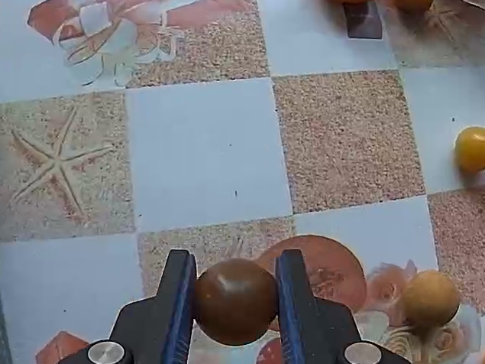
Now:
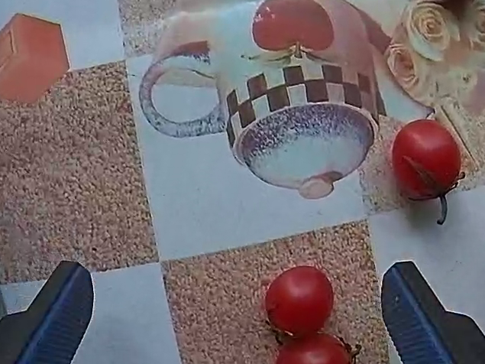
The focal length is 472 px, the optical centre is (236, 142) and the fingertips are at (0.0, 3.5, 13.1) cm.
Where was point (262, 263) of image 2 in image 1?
out of view
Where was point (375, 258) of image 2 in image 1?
out of view
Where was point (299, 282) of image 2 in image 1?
out of view
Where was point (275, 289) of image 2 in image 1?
out of view
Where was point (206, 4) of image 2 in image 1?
[220, 345]
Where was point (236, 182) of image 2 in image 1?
out of view
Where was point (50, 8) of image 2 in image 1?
[91, 330]
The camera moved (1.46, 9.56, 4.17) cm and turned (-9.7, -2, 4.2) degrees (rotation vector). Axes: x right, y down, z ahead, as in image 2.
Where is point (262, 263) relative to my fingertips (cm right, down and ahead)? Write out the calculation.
In image 1: out of view, so can't triangulate
Depth ≈ 14.0 cm
Right of the camera = (x - centre x) * depth / focal length = (262 - 236) * 14.0 / 472 = 0.8 cm
Down from the camera = (y - centre y) * depth / focal length = (263 - 142) * 14.0 / 472 = 3.6 cm
Offset = (right, down, depth) - fingertips = (0.8, 3.6, 14.0) - (0.0, 3.5, 13.1) = (0.8, 0.1, 0.9) cm
Between the fingers? maybe
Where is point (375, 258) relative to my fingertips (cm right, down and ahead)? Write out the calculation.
In image 1: out of view, so can't triangulate
Depth ≈ 14.3 cm
Right of the camera ≈ 4.4 cm
Down from the camera ≈ 3.7 cm
Offset = (right, down, depth) - fingertips = (4.4, 3.7, 14.3) - (0.0, 3.5, 13.1) = (4.4, 0.2, 1.2) cm
Between the fingers? maybe
